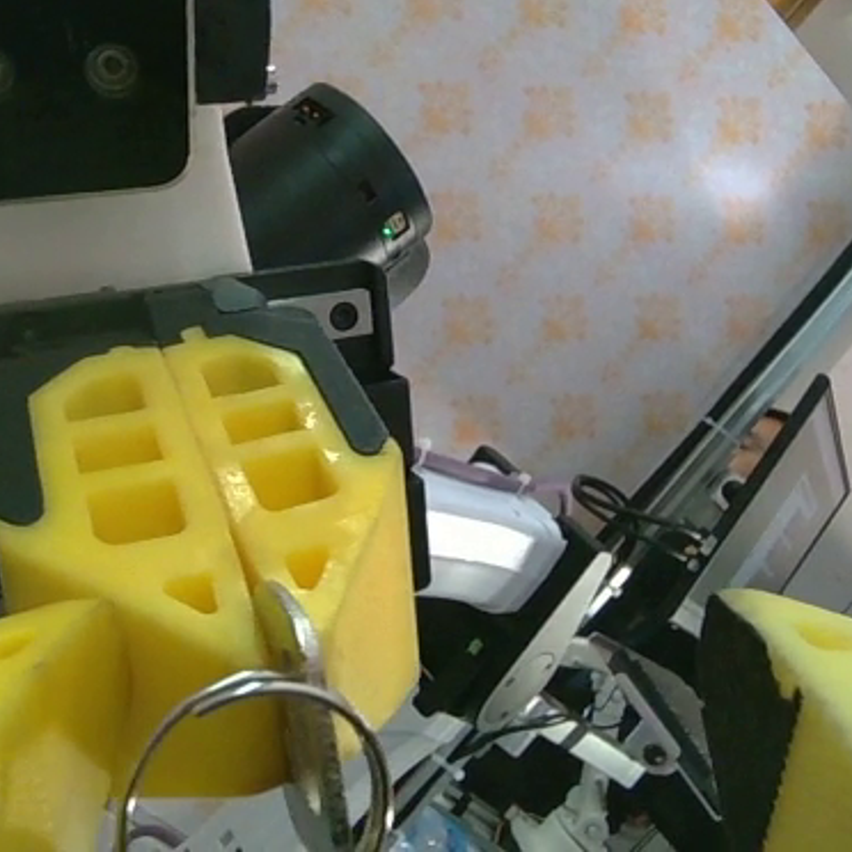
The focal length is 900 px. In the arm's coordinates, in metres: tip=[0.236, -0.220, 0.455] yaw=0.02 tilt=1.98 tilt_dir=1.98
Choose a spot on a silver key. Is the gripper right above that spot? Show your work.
Silver key: at (314, 793)
Where the gripper would land: (351, 719)
Offset right in the image ≈ 0.002 m
Offset up in the image ≈ -0.005 m
Image right, in the arm's axes = (cos(yaw), sin(yaw)) = (cos(0.02), sin(0.02)) = (1.000, 0.020)
Image up, in the arm's axes = (-sin(yaw), cos(yaw)) = (-0.020, 1.000)
Move = offset right × image right + offset up × image up = 0.002 × (1.000, 0.020) + (-0.005) × (-0.020, 1.000) = (0.002, -0.005) m
Goal = tip + move = (0.236, -0.220) + (0.002, -0.005) = (0.238, -0.225) m
Distance to move = √(0.002² + (-0.005)²) = 0.005 m
Lined up (within 0.02 m)? 0.005 < 0.02, so yes
